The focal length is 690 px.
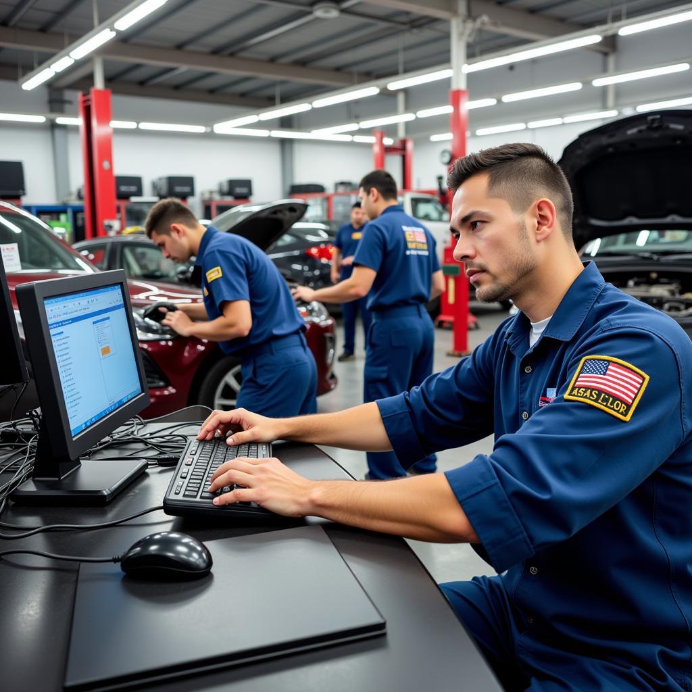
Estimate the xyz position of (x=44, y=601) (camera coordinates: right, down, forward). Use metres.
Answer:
(-0.43, 0.36, 0.98)

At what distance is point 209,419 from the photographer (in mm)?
1562

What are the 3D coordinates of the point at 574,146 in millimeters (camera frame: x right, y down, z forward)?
(1237, -1083, 3719)

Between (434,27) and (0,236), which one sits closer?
(0,236)

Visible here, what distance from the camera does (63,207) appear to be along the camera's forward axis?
13266 millimetres

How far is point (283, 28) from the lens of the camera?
11570mm

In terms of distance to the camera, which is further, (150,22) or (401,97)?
(401,97)

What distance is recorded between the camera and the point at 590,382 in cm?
107

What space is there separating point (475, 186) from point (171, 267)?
14.3ft

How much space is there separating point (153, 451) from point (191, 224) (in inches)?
58.5

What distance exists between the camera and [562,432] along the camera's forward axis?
104cm

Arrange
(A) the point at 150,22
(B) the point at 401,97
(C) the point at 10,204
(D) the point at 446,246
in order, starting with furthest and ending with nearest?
(B) the point at 401,97 > (A) the point at 150,22 > (D) the point at 446,246 > (C) the point at 10,204

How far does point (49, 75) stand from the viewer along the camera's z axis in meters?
9.59

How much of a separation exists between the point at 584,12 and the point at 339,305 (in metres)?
6.79

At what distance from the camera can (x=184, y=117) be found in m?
17.8

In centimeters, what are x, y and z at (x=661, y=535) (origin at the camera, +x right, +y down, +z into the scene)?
(51, 30, 110)

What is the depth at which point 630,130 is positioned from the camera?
11.5 feet

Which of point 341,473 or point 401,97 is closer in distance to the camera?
point 341,473

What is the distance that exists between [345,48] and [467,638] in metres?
13.9

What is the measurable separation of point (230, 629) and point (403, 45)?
13953 mm

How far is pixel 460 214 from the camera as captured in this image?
1.38 m

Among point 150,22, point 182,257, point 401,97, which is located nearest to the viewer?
point 182,257

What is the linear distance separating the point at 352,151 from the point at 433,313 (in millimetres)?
12714
